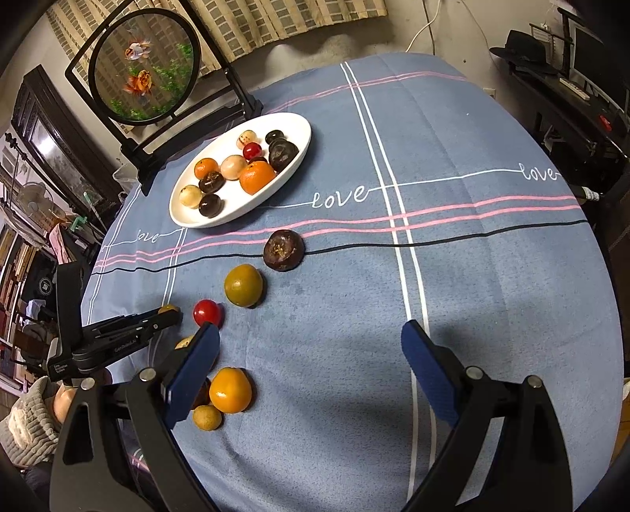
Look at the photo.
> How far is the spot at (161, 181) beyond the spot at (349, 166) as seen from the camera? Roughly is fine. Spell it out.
eight inches
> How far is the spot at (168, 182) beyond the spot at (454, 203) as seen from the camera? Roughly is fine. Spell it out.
eleven inches
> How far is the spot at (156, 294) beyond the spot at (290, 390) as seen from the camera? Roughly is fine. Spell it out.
five inches
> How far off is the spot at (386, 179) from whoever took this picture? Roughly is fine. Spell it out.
ten inches
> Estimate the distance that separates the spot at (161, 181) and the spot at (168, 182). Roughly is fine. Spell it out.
two inches
